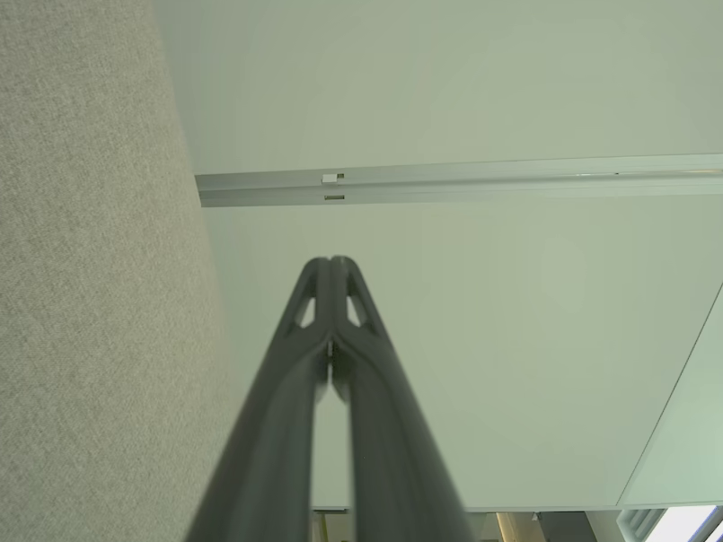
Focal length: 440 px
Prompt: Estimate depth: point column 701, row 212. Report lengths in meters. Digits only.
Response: 0.767

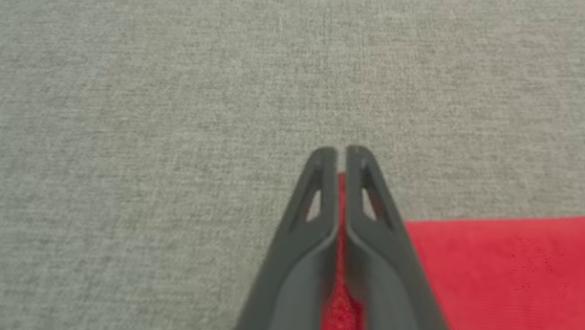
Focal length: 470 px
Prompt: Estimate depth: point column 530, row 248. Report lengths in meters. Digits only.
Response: 0.107

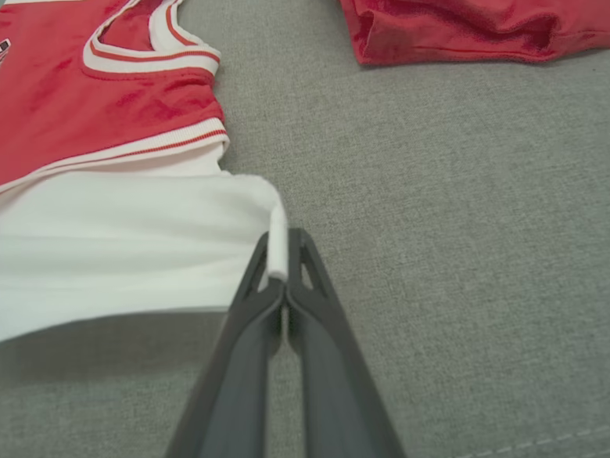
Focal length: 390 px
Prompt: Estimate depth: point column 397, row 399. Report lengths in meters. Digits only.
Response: 0.130

